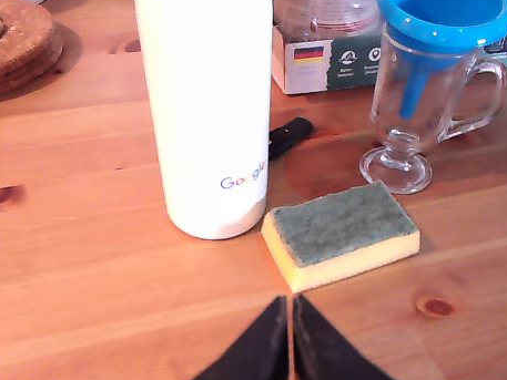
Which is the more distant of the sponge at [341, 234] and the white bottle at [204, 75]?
the sponge
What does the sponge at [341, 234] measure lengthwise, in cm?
8.6cm
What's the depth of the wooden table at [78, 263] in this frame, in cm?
31.4cm
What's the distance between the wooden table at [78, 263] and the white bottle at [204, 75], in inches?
5.9in
